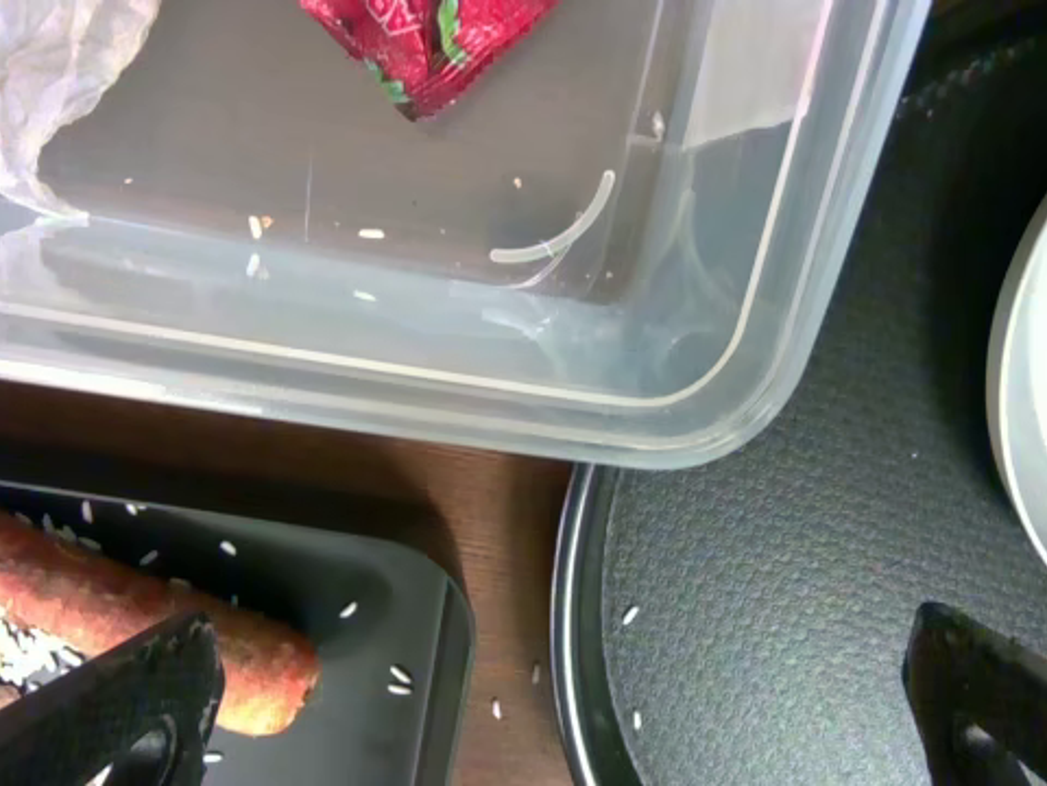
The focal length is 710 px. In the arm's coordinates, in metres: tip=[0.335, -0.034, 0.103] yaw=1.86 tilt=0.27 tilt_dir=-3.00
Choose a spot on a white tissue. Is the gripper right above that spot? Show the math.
White tissue: pixel (22, 57)
Spot straight below the gripper: (549, 442)
Gap right in the picture ≈ -0.120 m
Gap up in the picture ≈ 0.095 m
Picture right, in the arm's axes = (cos(yaw), sin(yaw)) = (cos(1.86), sin(1.86)) = (-0.285, 0.958)
Picture up, in the arm's axes = (-sin(yaw), cos(yaw)) = (-0.958, -0.285)
Move = gap right × picture right + gap up × picture up = -0.120 × (-0.285, 0.958) + 0.095 × (-0.958, -0.285) = (-0.057, -0.142) m
New position = tip + move = (0.335, -0.034) + (-0.057, -0.142) = (0.278, -0.176) m
Distance to move = √((-0.057)² + (-0.142)²) = 0.153 m
Lined up (within 0.02 m)? 0.153 ≥ 0.02, so no
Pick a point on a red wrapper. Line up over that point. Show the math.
Red wrapper: pixel (424, 42)
Spot straight below the gripper: (549, 442)
Gap right in the picture ≈ -0.030 m
Gap up in the picture ≈ 0.101 m
Picture right, in the arm's axes = (cos(yaw), sin(yaw)) = (cos(1.86), sin(1.86)) = (-0.285, 0.958)
Picture up, in the arm's axes = (-sin(yaw), cos(yaw)) = (-0.958, -0.285)
Move = gap right × picture right + gap up × picture up = -0.030 × (-0.285, 0.958) + 0.101 × (-0.958, -0.285) = (-0.088, -0.058) m
New position = tip + move = (0.335, -0.034) + (-0.088, -0.058) = (0.247, -0.092) m
Distance to move = √((-0.088)² + (-0.058)²) = 0.105 m
Lined up to begin with (within 0.02 m)? 0.105 ≥ 0.02, so no
